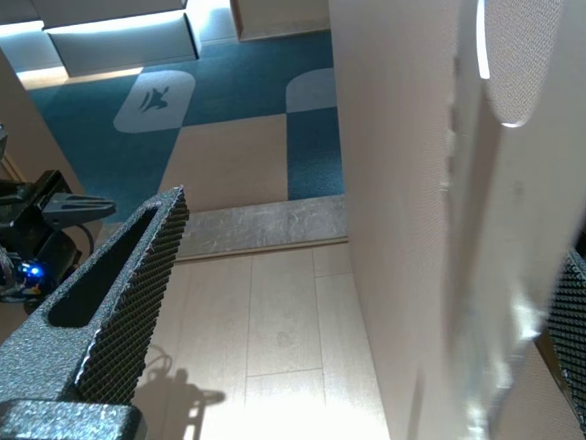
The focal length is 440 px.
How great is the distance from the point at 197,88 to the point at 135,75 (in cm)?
71.0

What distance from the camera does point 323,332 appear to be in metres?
1.201

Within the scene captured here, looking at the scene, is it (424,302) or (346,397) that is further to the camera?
(346,397)

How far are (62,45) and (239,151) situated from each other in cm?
190.8

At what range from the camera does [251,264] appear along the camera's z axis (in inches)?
57.80

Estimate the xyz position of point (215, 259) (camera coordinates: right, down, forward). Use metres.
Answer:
(-0.269, 0.138, 1.529)

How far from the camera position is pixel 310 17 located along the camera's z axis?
10.858ft

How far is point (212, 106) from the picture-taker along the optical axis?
2500mm

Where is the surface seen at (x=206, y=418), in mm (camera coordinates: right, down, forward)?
(-219, 502, 1093)

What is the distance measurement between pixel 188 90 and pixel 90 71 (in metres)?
0.948

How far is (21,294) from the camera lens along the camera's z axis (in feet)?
1.775

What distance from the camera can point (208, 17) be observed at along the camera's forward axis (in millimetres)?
3197

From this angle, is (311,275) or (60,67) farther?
(60,67)

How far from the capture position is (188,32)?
3075mm

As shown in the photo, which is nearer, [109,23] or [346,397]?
[346,397]

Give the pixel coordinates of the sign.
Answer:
(526,187)

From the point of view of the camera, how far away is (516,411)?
0.789 feet

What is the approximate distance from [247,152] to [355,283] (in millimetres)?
1004
